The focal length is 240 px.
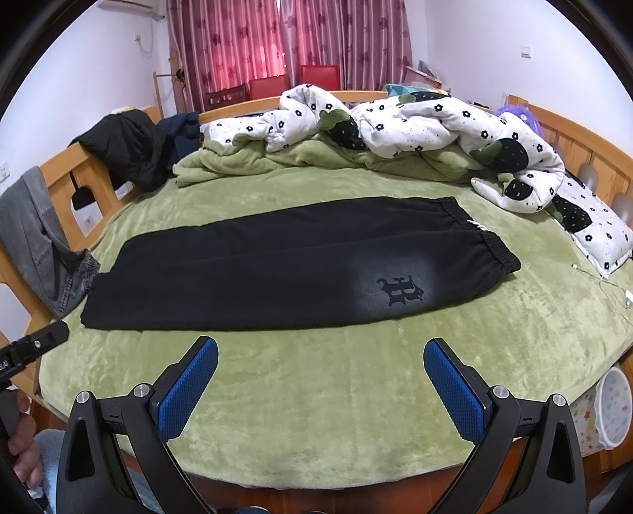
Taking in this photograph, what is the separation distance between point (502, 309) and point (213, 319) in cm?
48.9

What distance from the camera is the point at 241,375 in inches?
11.76

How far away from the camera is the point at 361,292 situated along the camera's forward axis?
1.229 feet

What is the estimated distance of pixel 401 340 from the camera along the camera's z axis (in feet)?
1.067

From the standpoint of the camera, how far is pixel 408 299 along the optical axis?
1.179 ft

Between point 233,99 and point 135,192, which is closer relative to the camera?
point 135,192

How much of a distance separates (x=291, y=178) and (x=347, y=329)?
22.94 inches

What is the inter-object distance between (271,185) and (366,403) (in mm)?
674

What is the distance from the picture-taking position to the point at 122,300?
391mm

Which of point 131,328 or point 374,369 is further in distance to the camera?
point 131,328

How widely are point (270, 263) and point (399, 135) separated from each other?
53.8cm

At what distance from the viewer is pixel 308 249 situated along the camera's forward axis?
0.442 metres

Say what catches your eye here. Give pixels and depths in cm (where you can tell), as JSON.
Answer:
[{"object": "crumpled white flowered duvet", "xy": [396, 119], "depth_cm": 63.4}, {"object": "dark emblem", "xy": [400, 291], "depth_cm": 37.0}, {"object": "charging cable", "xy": [605, 281]}]

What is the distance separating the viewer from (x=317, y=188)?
694 mm

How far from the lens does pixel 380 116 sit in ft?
2.198

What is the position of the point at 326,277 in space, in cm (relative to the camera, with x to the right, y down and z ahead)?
(0.8, 1.3, 39.8)

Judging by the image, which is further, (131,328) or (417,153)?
(417,153)

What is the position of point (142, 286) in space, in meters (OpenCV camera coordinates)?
(-0.381, 0.038, 0.417)
